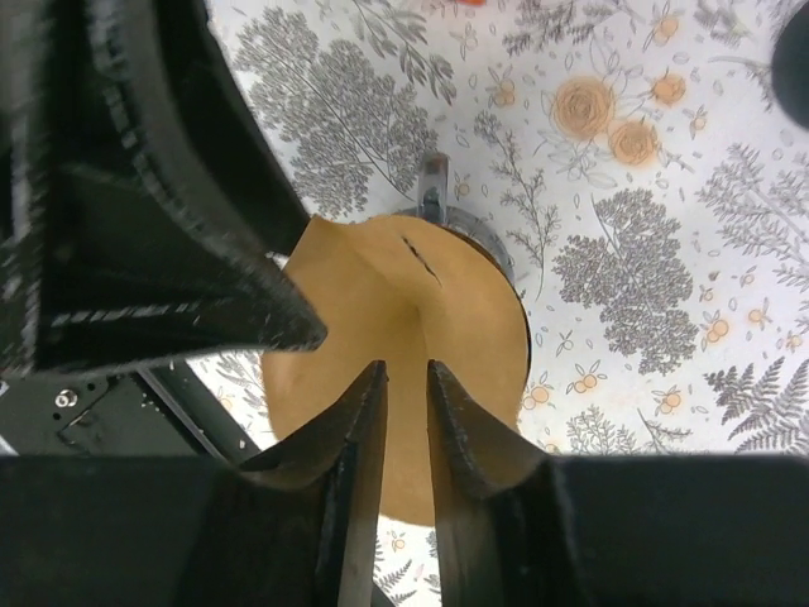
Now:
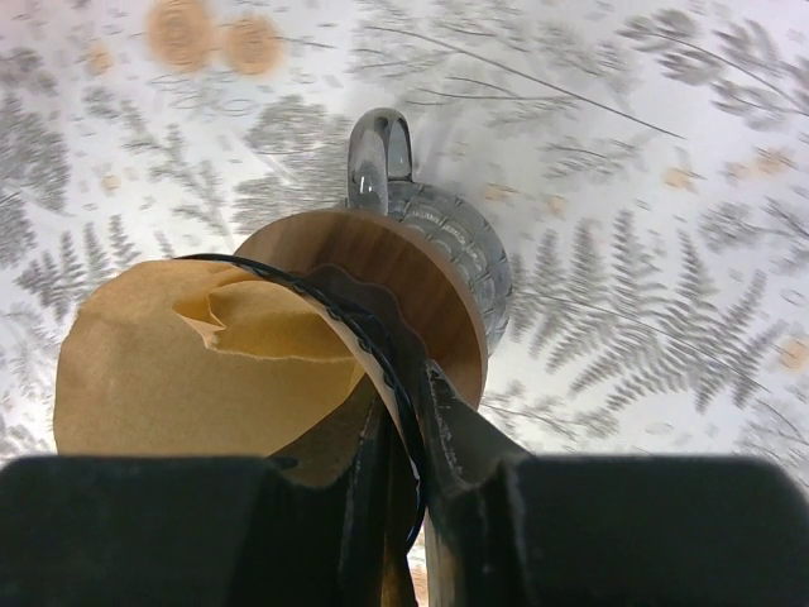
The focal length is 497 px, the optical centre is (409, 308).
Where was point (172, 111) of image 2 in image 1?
[545, 160]
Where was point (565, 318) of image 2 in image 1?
[763, 418]
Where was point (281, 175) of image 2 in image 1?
[609, 242]
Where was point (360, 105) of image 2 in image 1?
[693, 219]
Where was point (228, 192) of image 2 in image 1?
[559, 237]
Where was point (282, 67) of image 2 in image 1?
[649, 168]
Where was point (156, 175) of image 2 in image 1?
[506, 200]
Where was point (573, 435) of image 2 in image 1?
hidden
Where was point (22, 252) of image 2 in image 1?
[347, 210]
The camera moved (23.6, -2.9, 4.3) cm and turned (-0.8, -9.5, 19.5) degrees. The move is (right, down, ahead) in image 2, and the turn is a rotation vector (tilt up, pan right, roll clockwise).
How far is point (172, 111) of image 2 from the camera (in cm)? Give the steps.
In image 1: (545, 160)
Lens distortion: small
Without the rotation = (545, 160) rotated by (0.8, 9.5, -19.5) degrees = (574, 91)
Parallax in x = 574 − 172 = 402 px
Pixels from centre = 574 − 409 = 165 px
Depth = (focal length × move right − pixels from centre × move ahead) ÷ parallax = (497 × 23.6 − 165 × 4.3) ÷ 402 = (11729.2 − 709.5) ÷ 402 = 11019.7 ÷ 402 = 27.4 cm
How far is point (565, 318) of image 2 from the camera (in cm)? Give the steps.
In image 1: (763, 418)
Lens distortion: small
Without the rotation = (763, 418) rotated by (0.8, 9.5, -19.5) degrees = (923, 269)
Parallax in x = 923 − 565 = 358 px
Pixels from centre = 923 − 409 = 514 px
Depth = (focal length × move right − pixels from centre × move ahead) ÷ parallax = (497 × 23.6 − 514 × 4.3) ÷ 358 = (11729.2 − 2210.2) ÷ 358 = 9519 ÷ 358 = 26.6 cm
